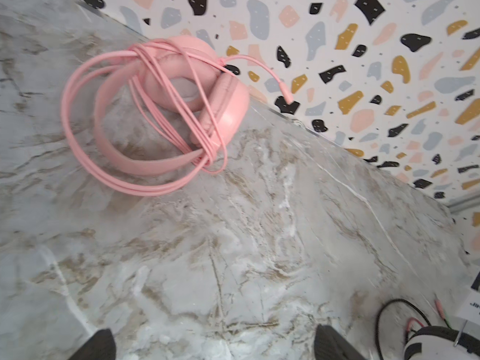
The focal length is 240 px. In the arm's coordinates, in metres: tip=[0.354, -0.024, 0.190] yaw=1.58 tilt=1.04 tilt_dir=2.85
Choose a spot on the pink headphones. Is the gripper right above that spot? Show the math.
Pink headphones: at (157, 61)
Spot straight below the gripper: (129, 347)
Gap right in the image ≈ -0.028 m, ignoring height (the point only appears right of the landing spot because of the viewpoint)
Gap up in the image ≈ 0.279 m
Image right, in the arm's axes = (cos(yaw), sin(yaw)) = (cos(1.58), sin(1.58)) = (-0.009, 1.000)
Image up, in the arm's axes = (-sin(yaw), cos(yaw)) = (-1.000, -0.009)
Move = gap right × image right + gap up × image up = -0.028 × (-0.009, 1.000) + 0.279 × (-1.000, -0.009) = (-0.279, -0.031) m
Goal = tip + move = (0.354, -0.024) + (-0.279, -0.031) = (0.075, -0.055) m
Length of the move = √((-0.279)² + (-0.031)²) = 0.281 m
Lined up (within 0.02 m)? 0.281 ≥ 0.02, so no
